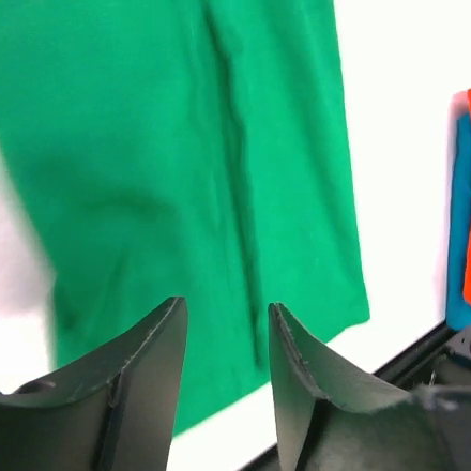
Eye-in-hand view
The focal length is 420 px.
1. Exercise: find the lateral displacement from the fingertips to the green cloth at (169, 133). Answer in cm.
3.4 cm left
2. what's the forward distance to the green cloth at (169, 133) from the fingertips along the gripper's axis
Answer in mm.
113 mm
